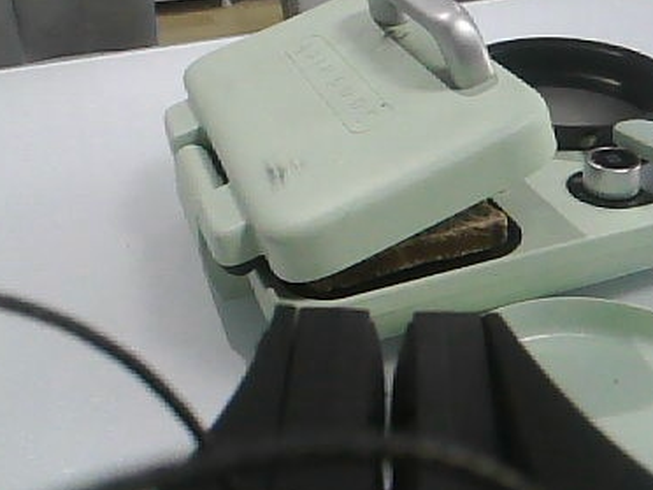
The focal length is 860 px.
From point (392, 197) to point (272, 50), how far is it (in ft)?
0.655

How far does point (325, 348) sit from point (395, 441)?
28mm

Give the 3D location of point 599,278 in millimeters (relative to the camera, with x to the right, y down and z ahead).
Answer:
(157, 20, 490)

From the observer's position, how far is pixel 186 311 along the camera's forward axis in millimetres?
531

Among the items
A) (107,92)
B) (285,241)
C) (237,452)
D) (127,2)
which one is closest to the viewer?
(237,452)

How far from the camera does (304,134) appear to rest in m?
0.473

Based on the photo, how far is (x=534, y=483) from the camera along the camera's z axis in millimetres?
75

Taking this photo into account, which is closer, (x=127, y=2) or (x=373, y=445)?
(x=373, y=445)

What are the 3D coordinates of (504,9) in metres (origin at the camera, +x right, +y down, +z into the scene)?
(0.206, -0.272, 0.968)

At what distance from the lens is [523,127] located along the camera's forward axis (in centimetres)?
42.1

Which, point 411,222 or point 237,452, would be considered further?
point 411,222

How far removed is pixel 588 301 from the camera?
1.560ft

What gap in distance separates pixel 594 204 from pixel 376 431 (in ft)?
1.400

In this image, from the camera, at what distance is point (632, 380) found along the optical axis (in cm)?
44.9

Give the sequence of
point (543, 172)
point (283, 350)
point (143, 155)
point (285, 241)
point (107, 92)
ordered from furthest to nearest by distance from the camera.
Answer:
point (107, 92) → point (143, 155) → point (543, 172) → point (285, 241) → point (283, 350)

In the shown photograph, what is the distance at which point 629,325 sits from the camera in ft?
1.543

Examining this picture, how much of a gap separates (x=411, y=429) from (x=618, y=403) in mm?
372

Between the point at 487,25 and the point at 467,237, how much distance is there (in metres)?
0.547

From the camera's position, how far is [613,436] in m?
0.416

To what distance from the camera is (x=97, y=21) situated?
5.545 ft

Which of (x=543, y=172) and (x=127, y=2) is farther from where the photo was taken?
(x=127, y=2)

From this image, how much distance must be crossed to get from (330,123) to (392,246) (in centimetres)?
8.2

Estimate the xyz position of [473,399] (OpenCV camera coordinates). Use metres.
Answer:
(0.017, 0.018, 0.099)
